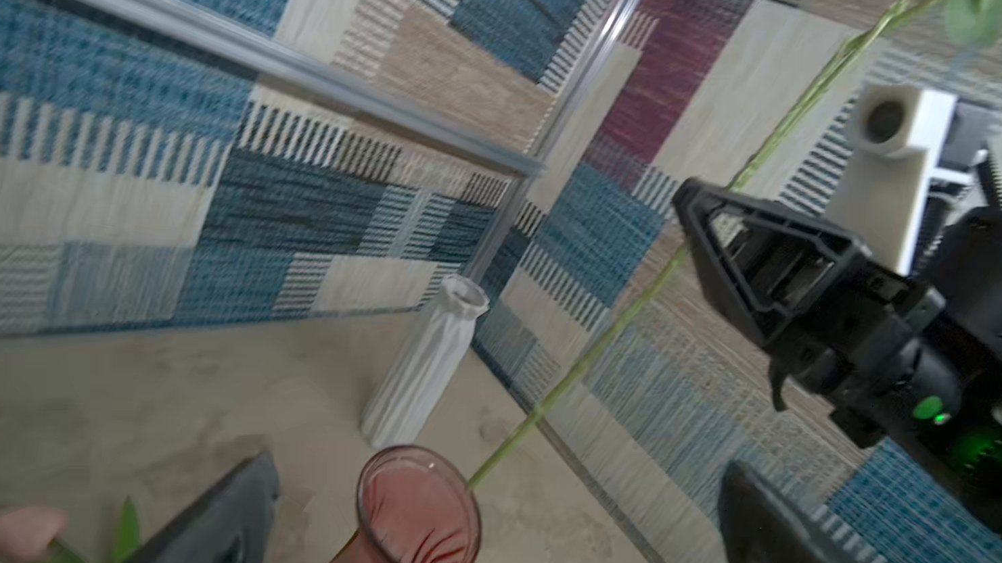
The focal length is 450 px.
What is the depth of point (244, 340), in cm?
66.1
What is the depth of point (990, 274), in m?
0.25
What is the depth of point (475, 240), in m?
1.01
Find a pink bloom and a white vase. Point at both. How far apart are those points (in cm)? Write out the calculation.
Pink bloom: pixel (19, 534), depth ≈ 34.2 cm
White vase: pixel (398, 407), depth ≈ 60.3 cm
Offset in the image plane ≈ 22.6 cm
Depth offset = 60.3 - 34.2 = 26.1 cm
Straight-line distance = sqrt(offset in the image plane^2 + depth offset^2) = sqrt(22.6^2 + 26.1^2) = 34.5 cm
